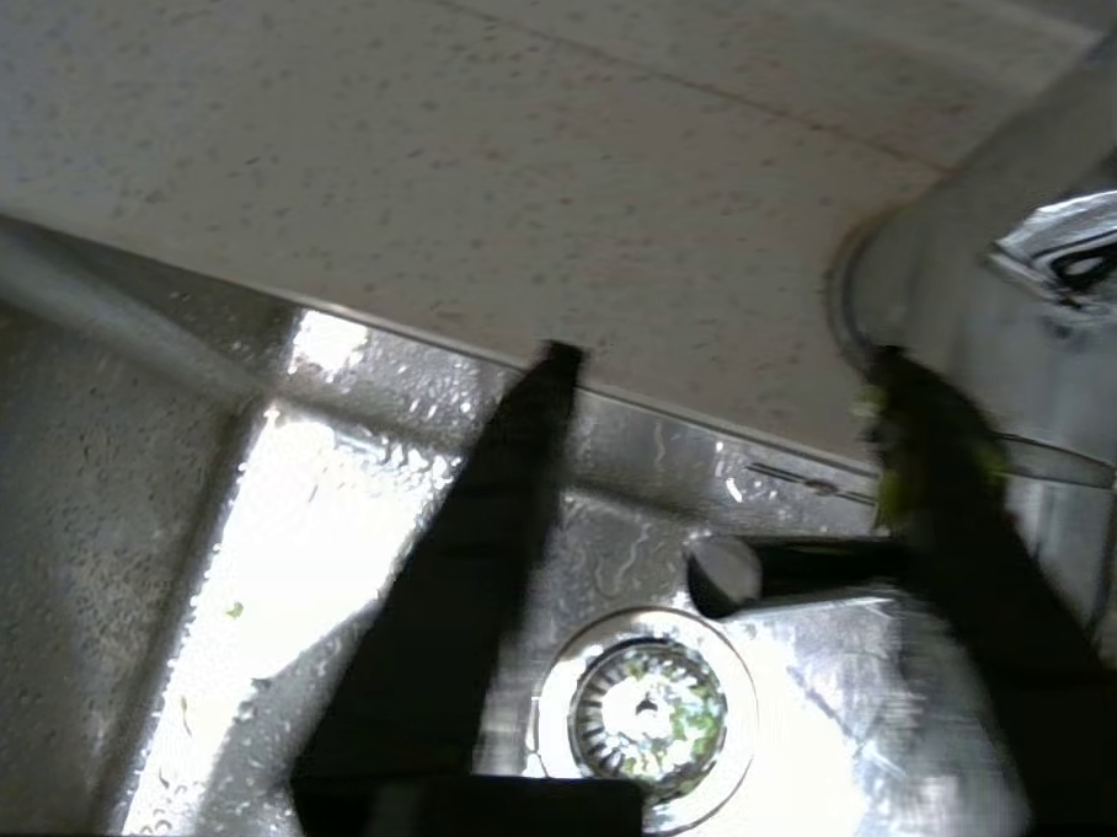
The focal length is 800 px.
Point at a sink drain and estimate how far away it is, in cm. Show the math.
Pixel: (643, 718)
Edge pixels: (559, 659), (745, 769)
Span in pixels = √((745 − 559)² + (769 − 659)²) = 216 px
Actual span ≈ 10.8 cm
Depth = focal length × actual span ÷ span in pixels = 800 × 10.8 ÷ 216 = 40.0 cm
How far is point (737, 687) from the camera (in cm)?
39.5
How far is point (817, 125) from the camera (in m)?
0.20
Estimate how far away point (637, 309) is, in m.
0.20
